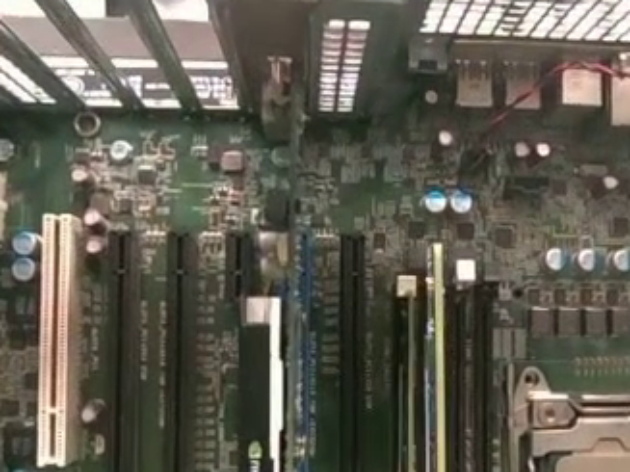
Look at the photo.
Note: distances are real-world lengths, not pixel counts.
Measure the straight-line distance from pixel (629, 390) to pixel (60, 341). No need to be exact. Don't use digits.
eight inches

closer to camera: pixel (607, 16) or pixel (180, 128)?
pixel (607, 16)

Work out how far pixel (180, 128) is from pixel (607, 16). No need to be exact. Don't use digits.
six inches

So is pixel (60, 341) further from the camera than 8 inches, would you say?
yes

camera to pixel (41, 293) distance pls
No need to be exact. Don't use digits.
eleven inches

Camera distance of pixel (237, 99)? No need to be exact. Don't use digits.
eleven inches

